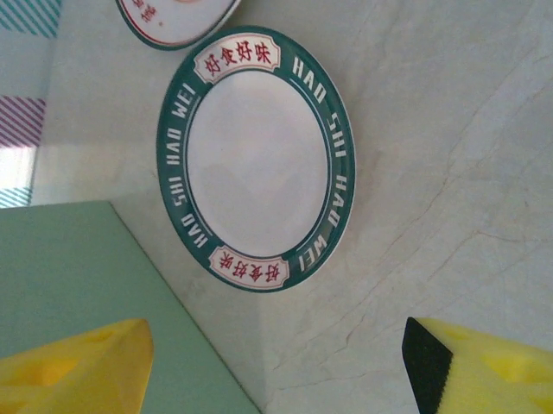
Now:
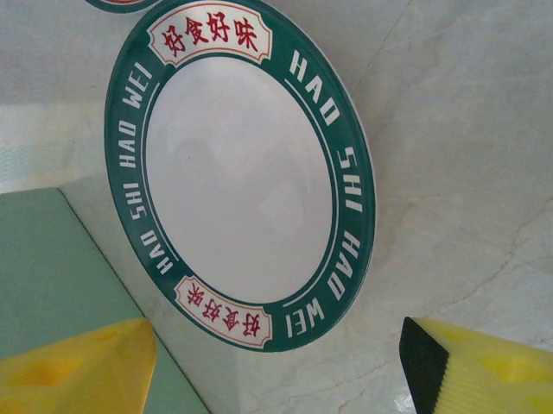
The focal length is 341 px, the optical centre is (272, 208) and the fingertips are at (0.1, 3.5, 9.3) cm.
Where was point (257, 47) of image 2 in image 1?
[270, 60]
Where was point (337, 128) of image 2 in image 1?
[325, 102]
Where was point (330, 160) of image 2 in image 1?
[323, 127]
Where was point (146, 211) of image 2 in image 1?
[186, 199]
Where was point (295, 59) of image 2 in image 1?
[296, 63]
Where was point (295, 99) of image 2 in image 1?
[297, 91]
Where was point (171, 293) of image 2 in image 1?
[206, 262]
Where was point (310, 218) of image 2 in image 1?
[312, 175]
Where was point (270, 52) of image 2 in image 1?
[279, 62]
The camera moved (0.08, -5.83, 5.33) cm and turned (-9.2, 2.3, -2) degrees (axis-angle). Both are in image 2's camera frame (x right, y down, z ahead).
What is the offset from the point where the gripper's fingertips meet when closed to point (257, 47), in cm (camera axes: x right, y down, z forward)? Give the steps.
Match in image 1: (270, 60)
Lens distortion: small
With the camera's turn undone = (270, 60) rotated by (9.2, -2.3, 2) degrees = (262, -11)
Disparity in y = -11 - 47 = -58 px
Pixels from centre = -11 - 208 = -219 px
Depth = (focal length · move down - pixels from centre · move ahead) / disparity = (341 · (-5.83) - (-219) · 5.33) / (-58) = (-1988.03 - (-1167.27)) / (-58) = -820.76 / (-58) = 14.2 cm
Right of the camera = (x - centre x) · depth / focal length = (257 - 272) · 14.2 / 341 = -0.6 cm
Down from the camera = (y - centre y) · depth / focal length = (47 - 208) · 14.2 / 341 = -6.7 cm
Offset = (right, down, depth) - fingertips = (-0.6, -6.7, 14.2) - (0.1, 3.5, 9.3) = (-0.7, -10.2, 4.9) cm
Between the fingers? no
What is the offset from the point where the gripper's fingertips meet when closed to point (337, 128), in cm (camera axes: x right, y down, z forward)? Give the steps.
Match in image 1: (325, 102)
Lens distortion: small
With the camera's turn undone = (325, 102) rotated by (9.2, -2.3, 2) degrees = (319, 41)
Disparity in y = 41 - 128 = -87 px
Pixels from centre = 41 - 208 = -167 px
Depth = (focal length · move down - pixels from centre · move ahead) / disparity = (341 · (-5.83) - (-167) · 5.33) / (-87) = (-1988.03 - (-890.11)) / (-87) = -1097.92 / (-87) = 12.6 cm
Right of the camera = (x - centre x) · depth / focal length = (337 - 272) · 12.6 / 341 = 2.4 cm
Down from the camera = (y - centre y) · depth / focal length = (128 - 208) · 12.6 / 341 = -3.0 cm
Offset = (right, down, depth) - fingertips = (2.4, -3.0, 12.6) - (0.1, 3.5, 9.3) = (2.3, -6.5, 3.3) cm
Between the fingers? no
